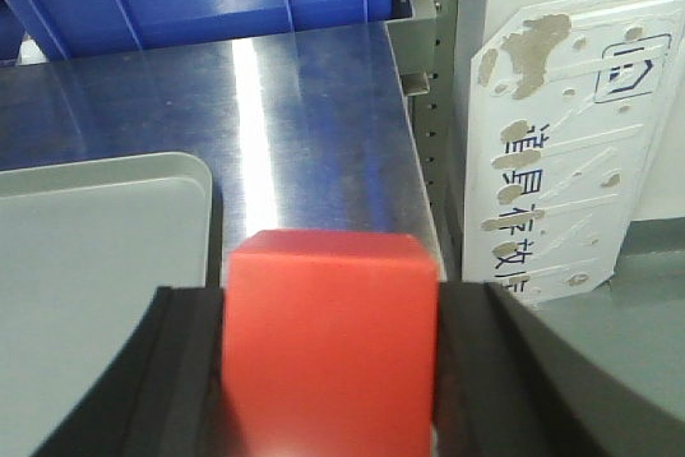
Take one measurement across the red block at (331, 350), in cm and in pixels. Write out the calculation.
Actual size ≈ 3.2 cm
Endpoints: (223, 345), (435, 356)
Size in pixels = √((435 − 223)² + (356 − 345)²) = 212 px
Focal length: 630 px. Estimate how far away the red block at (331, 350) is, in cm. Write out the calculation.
Depth = focal length × actual size ÷ size in pixels = 630 × 3.2 ÷ 212 = 9.5 cm
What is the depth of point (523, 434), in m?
0.081
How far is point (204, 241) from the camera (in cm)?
37.1
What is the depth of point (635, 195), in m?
1.027
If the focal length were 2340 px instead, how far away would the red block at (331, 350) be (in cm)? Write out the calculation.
Depth = focal length × actual size ÷ size in pixels = 2340 × 3.2 ÷ 212 = 35.3 cm
